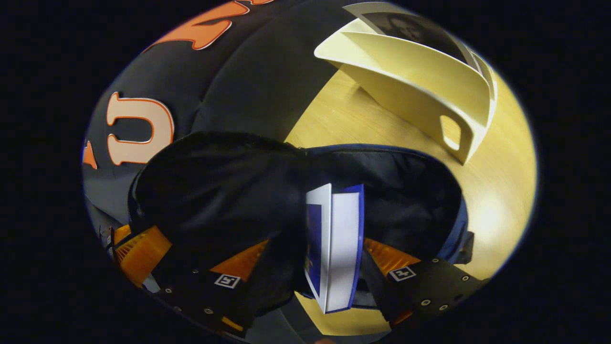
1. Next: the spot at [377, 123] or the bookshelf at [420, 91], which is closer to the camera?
The bookshelf at [420, 91].
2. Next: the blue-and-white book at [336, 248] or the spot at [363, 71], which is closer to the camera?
The blue-and-white book at [336, 248].
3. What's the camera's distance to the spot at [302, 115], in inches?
About 18.8 in.
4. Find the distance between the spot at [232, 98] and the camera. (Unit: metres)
About 0.321 m.
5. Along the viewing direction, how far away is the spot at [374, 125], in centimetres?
About 28.6 cm.
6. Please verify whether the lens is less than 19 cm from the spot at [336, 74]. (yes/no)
No.
